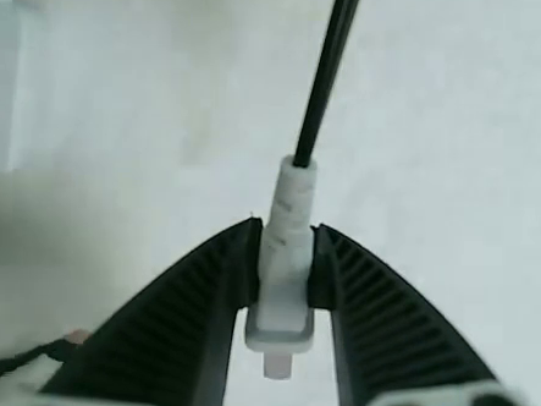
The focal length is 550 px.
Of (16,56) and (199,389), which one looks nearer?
(199,389)

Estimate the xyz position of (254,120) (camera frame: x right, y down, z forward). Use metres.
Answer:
(-0.006, -0.030, 0.199)

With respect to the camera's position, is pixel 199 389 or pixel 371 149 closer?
pixel 199 389

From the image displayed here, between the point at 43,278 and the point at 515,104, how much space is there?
7.49 inches

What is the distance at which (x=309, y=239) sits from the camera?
4.91 inches

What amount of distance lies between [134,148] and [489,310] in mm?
156

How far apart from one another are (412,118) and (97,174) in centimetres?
11.7

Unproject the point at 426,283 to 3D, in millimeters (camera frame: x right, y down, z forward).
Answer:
(64, 32, 226)

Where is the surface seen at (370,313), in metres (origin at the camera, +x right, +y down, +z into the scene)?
(0.018, 0.020, 0.102)

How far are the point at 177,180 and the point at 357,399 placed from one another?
137 millimetres

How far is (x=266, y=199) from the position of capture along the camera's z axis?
0.212 m

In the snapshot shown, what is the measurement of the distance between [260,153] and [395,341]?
120 millimetres

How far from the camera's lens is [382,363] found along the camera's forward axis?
0.296 feet

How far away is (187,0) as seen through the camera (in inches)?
7.20

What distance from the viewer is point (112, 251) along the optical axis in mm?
220

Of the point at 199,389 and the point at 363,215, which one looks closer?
the point at 199,389

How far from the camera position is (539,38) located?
18.7 cm

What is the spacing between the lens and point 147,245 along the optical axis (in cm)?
21.9

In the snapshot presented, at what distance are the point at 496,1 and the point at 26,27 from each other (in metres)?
0.159

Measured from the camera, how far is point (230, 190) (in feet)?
0.689

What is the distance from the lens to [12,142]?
0.663 ft
